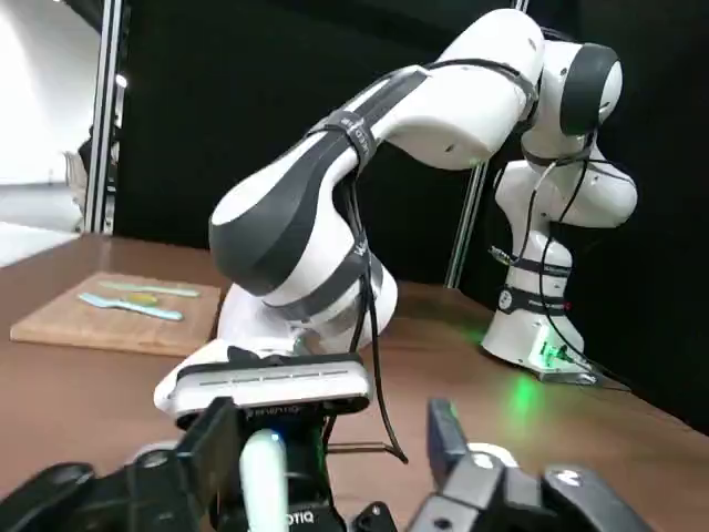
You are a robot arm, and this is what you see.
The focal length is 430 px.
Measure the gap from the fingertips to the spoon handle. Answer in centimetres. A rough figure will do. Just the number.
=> 8
